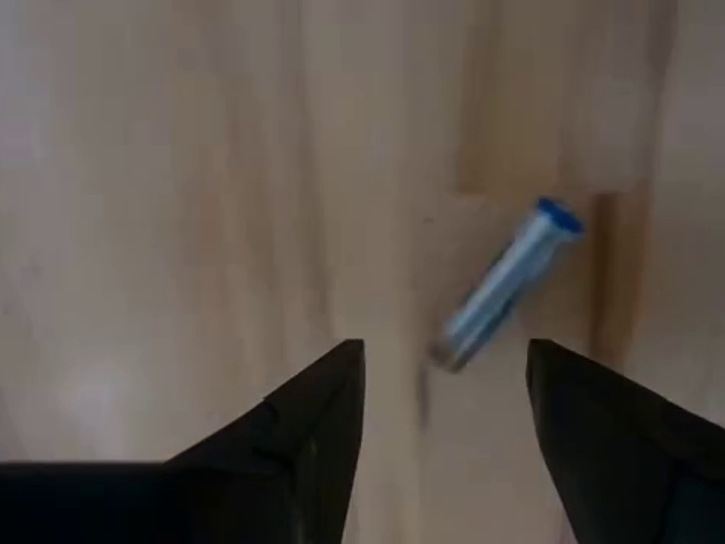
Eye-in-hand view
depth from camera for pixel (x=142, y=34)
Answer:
0.107 meters
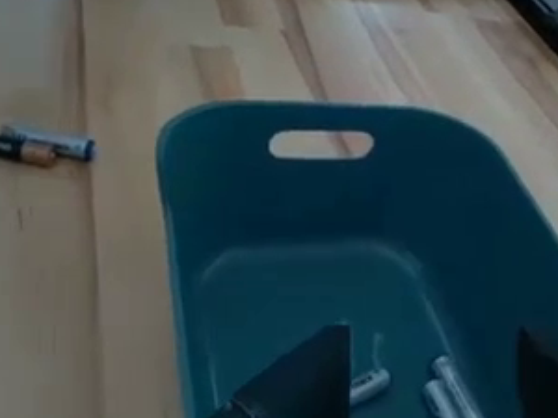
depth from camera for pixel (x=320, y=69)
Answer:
0.432 meters
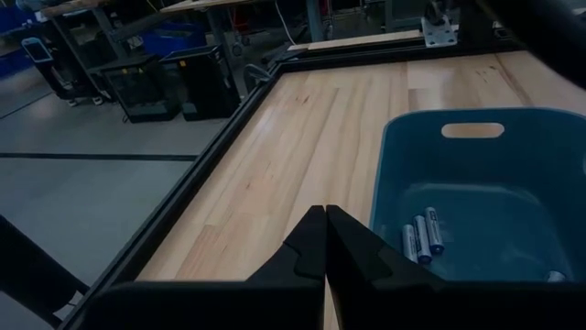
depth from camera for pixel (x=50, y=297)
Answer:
0.992 meters
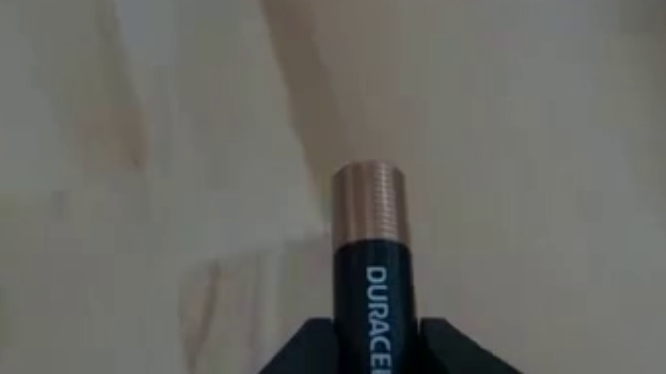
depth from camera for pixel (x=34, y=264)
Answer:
0.174 meters
